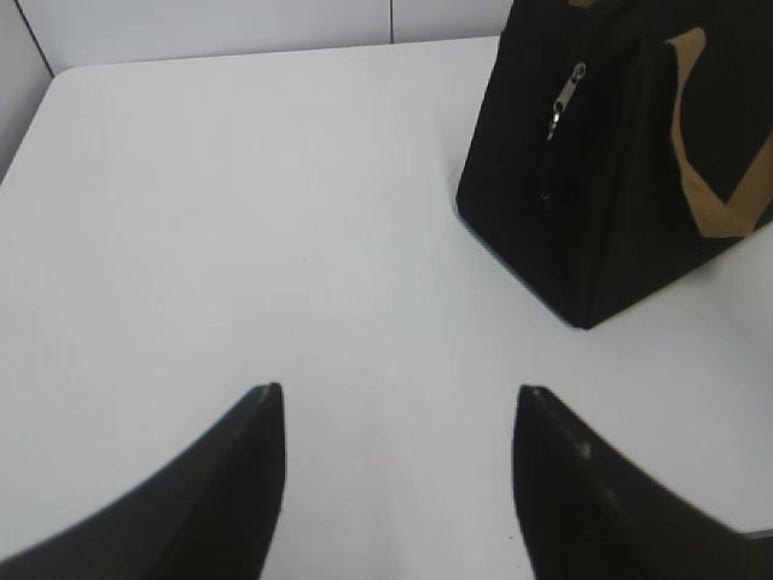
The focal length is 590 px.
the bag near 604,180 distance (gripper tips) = 26.4 cm.
